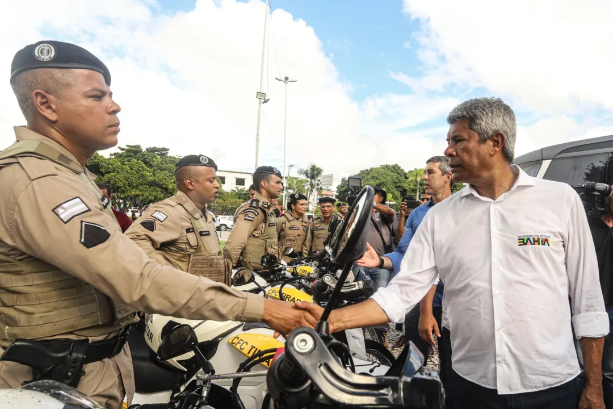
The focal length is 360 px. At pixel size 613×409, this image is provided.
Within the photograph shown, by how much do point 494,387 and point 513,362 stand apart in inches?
6.0

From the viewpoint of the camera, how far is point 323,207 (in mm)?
7984

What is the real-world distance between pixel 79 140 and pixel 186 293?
878 millimetres

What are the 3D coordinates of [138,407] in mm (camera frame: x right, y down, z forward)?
(-1131, 1363, 2406)

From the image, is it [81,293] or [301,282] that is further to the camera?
[301,282]

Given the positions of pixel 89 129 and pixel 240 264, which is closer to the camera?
pixel 89 129

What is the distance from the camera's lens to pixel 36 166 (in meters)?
1.26

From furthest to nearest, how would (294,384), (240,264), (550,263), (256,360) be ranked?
(240,264) > (256,360) > (550,263) > (294,384)

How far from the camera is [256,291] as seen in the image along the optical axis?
3.52 m

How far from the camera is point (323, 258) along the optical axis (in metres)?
4.34

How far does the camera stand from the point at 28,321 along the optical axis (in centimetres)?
132

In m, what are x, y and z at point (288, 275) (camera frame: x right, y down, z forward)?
(-0.24, 0.95, 4.82)

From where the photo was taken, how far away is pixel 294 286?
3.81m

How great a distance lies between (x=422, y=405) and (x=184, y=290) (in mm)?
845

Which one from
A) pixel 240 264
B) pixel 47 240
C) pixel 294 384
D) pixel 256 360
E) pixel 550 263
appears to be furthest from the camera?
pixel 240 264

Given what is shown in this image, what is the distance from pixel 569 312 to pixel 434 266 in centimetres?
63

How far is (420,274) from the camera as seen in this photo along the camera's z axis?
1.92 meters

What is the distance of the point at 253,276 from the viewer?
3527 mm

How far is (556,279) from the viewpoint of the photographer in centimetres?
167

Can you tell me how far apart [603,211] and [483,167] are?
153 cm

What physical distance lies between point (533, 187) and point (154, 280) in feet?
5.78

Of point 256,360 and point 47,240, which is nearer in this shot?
point 47,240

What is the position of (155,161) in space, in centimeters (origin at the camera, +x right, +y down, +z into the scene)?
(-1610, -462, 3812)
